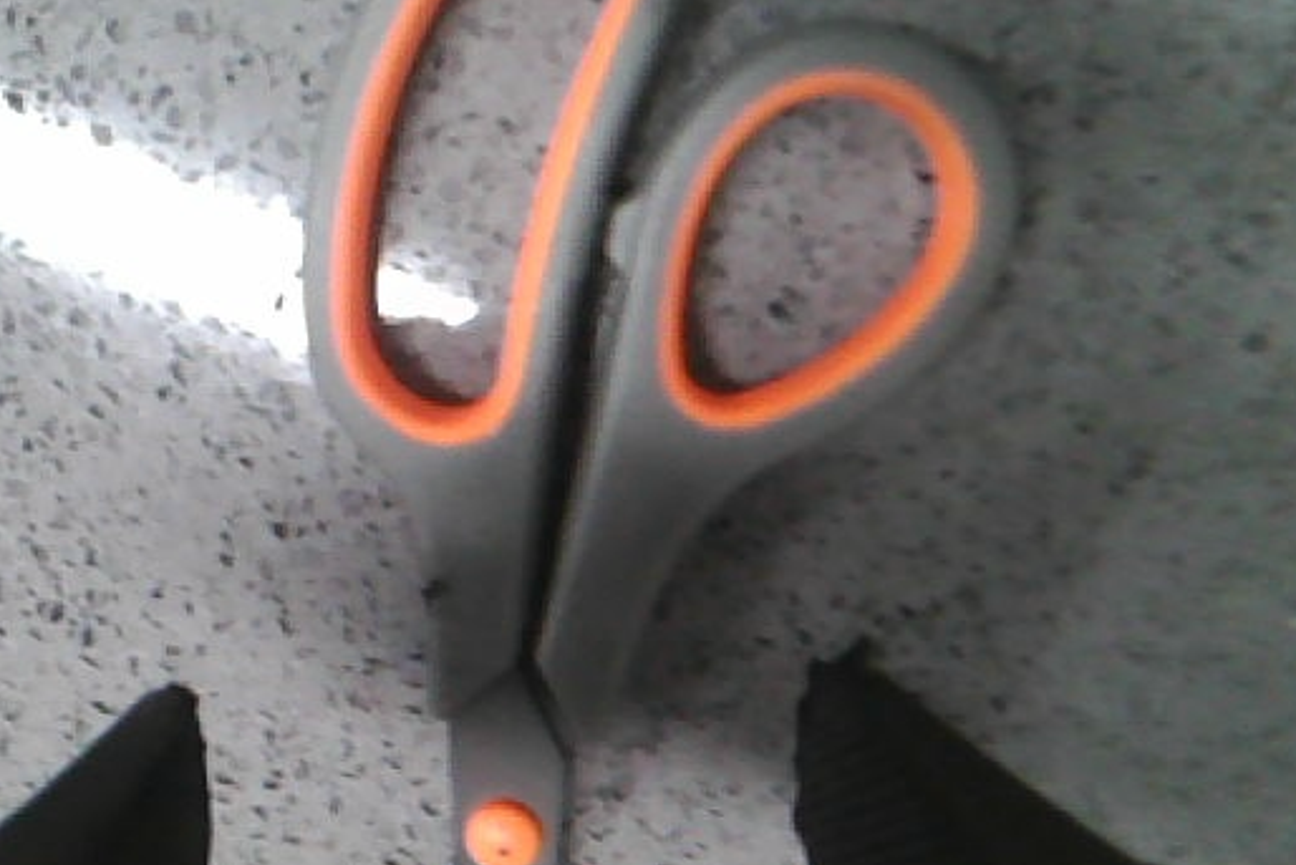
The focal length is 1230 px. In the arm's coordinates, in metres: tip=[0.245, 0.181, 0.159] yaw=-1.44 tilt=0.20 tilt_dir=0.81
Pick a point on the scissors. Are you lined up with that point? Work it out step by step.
Scissors: at (566, 397)
Where the gripper would land: (554, 618)
Offset right in the image ≈ 0.003 m
Offset up in the image ≈ 0.028 m
Image right, in the arm's axes = (cos(yaw), sin(yaw)) = (cos(-1.44), sin(-1.44)) = (0.130, -0.991)
Image up, in the arm's axes = (-sin(yaw), cos(yaw)) = (0.991, 0.130)
Move = offset right × image right + offset up × image up = 0.003 × (0.130, -0.991) + 0.028 × (0.991, 0.130) = (0.028, 0.001) m
Target = tip + move = (0.245, 0.181) + (0.028, 0.001) = (0.273, 0.182) m
Length of the move = √(0.028² + 0.001²) = 0.028 m
Lined up (within 0.02 m)? 0.028 ≥ 0.02, so no
